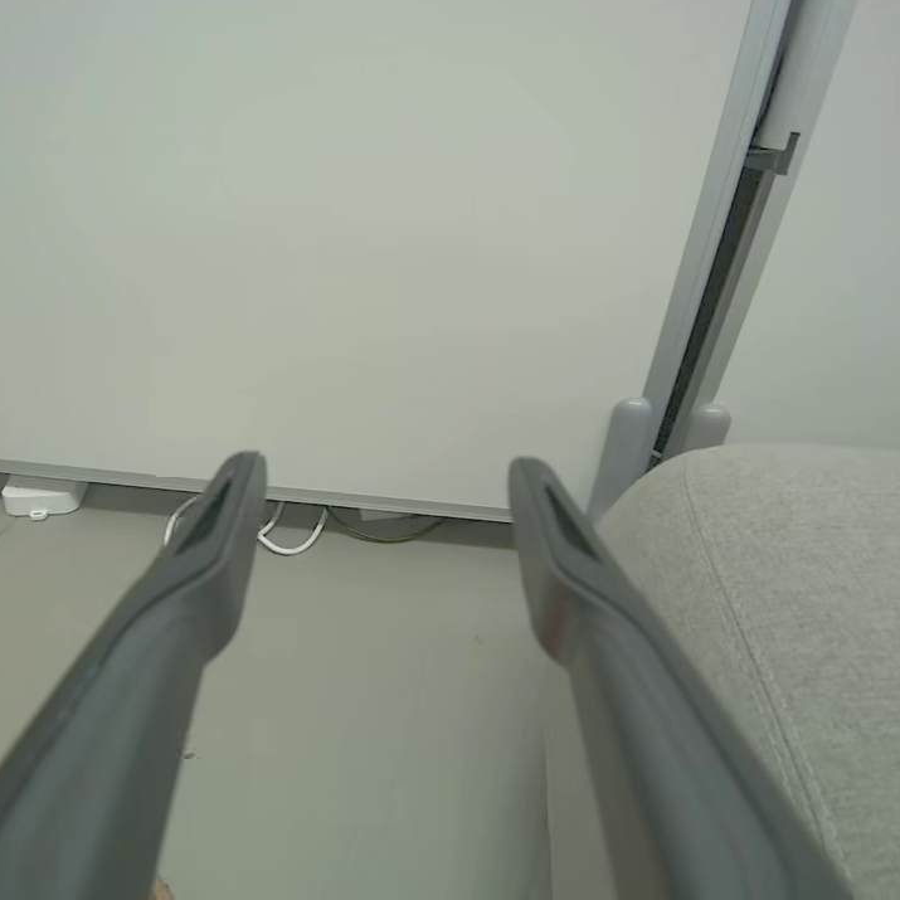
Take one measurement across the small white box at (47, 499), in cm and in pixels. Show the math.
True span ≈ 10.0 cm
Endpoints: (1, 495), (81, 503)
Apparent span = √((81 − 1)² + (503 − 495)²) = 80 px
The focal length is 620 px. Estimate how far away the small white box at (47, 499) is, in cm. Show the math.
Depth = focal length × true span / apparent span = 620 × 10.0 / 80 = 77.5 cm
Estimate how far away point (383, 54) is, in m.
0.501
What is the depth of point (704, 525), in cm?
32.2
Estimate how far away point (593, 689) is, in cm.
7.0
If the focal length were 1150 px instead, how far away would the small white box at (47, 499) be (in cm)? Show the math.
Depth = focal length × true span / apparent span = 1150 × 10.0 / 80 = 143.8 cm
